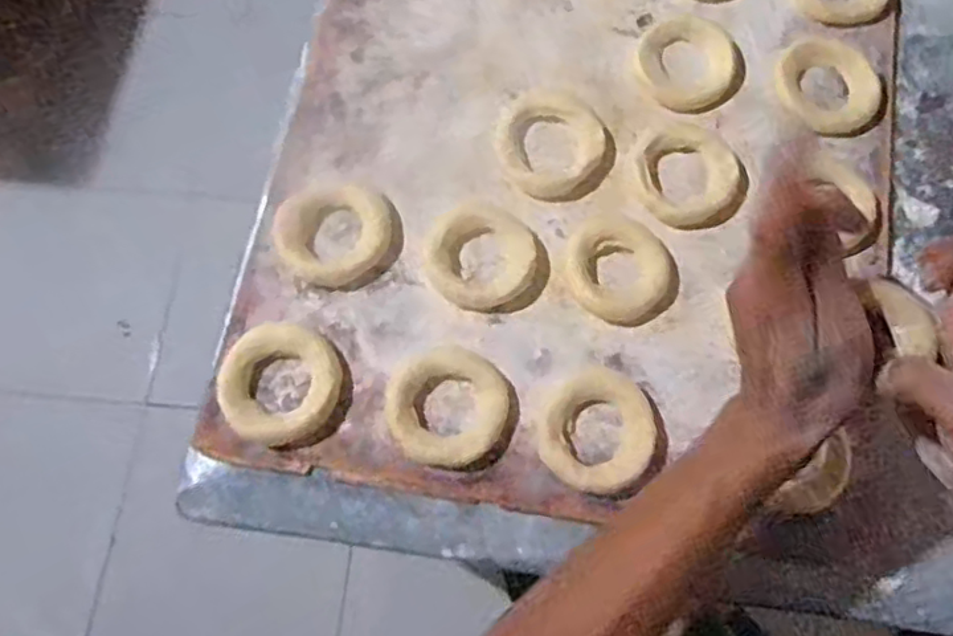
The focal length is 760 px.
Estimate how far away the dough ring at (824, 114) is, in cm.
57.5
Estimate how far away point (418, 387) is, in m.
0.469
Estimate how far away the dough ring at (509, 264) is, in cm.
51.4
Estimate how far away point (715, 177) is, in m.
0.536
